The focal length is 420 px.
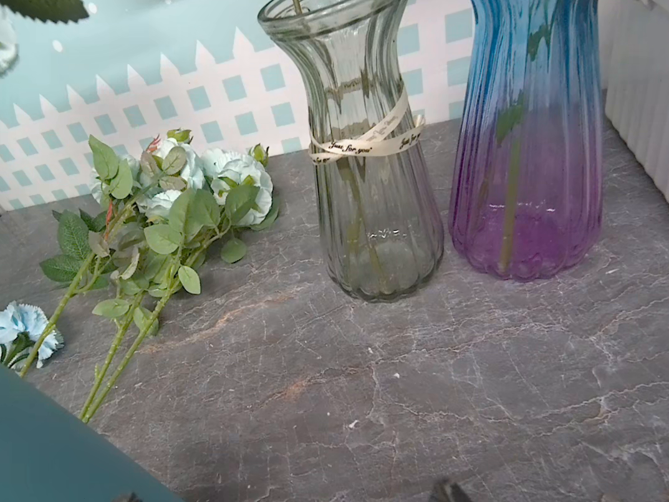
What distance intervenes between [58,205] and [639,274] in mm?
818

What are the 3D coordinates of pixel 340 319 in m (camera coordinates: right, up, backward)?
(0.003, -0.057, -0.369)

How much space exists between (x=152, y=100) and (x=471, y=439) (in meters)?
0.62

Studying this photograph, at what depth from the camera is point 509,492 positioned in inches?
9.62

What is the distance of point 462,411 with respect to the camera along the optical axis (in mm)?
285

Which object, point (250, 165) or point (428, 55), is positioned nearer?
point (250, 165)

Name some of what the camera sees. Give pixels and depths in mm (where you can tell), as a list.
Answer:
- clear vase (363, 138)
- blue-purple vase (527, 120): 294 mm

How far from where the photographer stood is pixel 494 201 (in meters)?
0.33

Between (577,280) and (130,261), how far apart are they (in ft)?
1.36

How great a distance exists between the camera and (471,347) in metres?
0.32

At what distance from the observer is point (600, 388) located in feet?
0.92

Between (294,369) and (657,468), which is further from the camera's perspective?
(294,369)

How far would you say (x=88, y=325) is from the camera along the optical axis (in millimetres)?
437

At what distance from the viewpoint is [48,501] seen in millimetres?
124

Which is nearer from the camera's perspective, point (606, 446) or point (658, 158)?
point (606, 446)

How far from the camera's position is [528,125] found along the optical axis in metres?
0.30

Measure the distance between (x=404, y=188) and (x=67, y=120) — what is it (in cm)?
63.5

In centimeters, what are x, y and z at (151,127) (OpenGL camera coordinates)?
(-30.1, 18.7, -66.7)
